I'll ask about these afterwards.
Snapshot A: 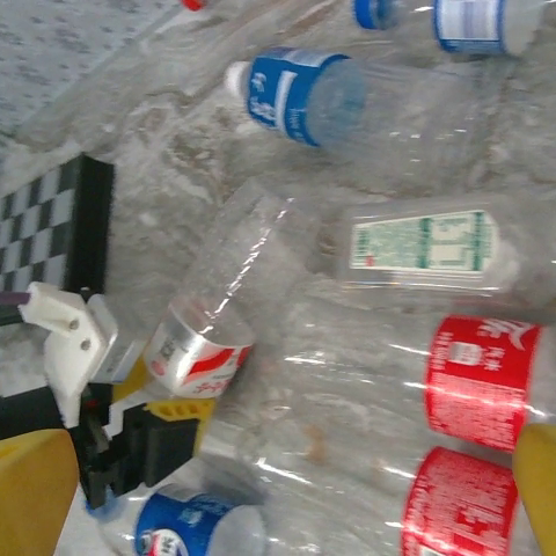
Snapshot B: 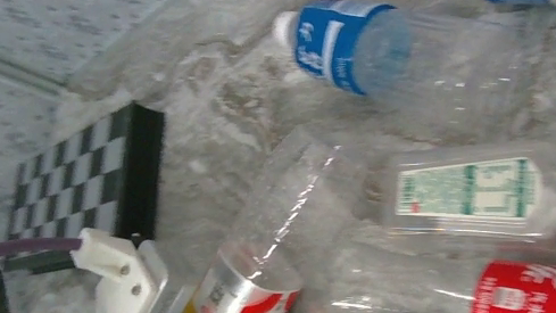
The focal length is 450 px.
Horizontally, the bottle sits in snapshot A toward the right.
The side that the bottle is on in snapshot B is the right.
